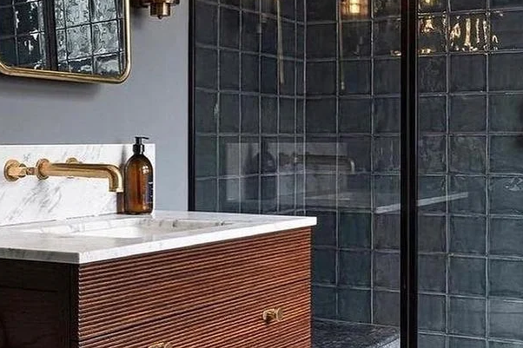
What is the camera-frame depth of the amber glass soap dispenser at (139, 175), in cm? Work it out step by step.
Edge pixels: (137, 136), (137, 215)
Actual span across the view ~ 20.9 cm
Apparent span = 215 - 136 = 79 px
Focal length ~ 960 px
Depth = focal length * actual span / apparent span = 960 * 20.9 / 79 = 254.0 cm
